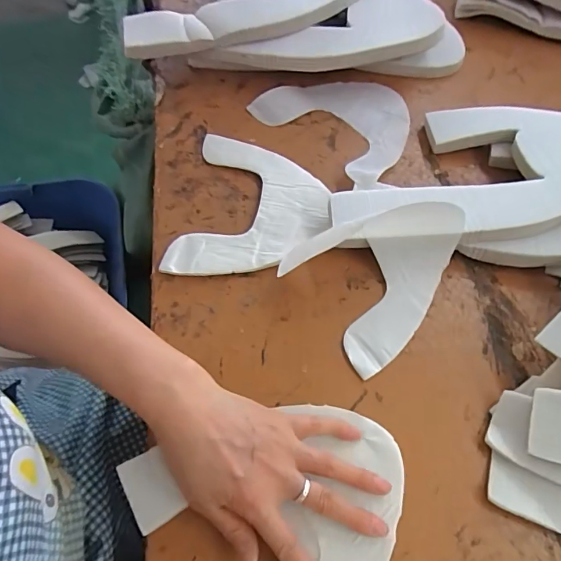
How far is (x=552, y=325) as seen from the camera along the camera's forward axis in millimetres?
387

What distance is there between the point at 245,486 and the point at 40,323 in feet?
0.642

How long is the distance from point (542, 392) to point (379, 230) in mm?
195

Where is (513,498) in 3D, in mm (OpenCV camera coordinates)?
(186, 174, 354)

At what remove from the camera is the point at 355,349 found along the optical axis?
416 millimetres

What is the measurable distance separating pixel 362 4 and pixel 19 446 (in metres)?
0.624

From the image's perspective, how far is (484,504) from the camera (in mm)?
361

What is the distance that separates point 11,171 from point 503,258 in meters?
1.412

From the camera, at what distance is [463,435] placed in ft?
1.266

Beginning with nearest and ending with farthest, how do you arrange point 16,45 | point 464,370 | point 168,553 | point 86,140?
1. point 168,553
2. point 464,370
3. point 86,140
4. point 16,45

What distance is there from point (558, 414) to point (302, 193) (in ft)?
1.042

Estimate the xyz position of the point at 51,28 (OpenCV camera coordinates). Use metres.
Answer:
(-0.826, -0.908, 1.613)

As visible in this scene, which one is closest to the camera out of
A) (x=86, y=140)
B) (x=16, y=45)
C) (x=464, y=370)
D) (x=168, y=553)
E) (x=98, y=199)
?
(x=168, y=553)

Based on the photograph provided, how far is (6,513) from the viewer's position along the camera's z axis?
0.235 meters

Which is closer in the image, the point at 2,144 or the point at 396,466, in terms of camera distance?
the point at 396,466

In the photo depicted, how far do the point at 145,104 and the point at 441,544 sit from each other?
57.9 cm

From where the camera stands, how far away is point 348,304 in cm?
44.0

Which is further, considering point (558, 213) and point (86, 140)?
point (86, 140)

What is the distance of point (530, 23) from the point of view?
0.637 m

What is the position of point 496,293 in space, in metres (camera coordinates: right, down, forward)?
(0.222, 0.014, 0.456)

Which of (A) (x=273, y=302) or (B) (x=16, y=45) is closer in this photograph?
(A) (x=273, y=302)

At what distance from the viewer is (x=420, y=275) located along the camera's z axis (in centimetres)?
44.8

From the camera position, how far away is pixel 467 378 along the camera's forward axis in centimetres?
40.9
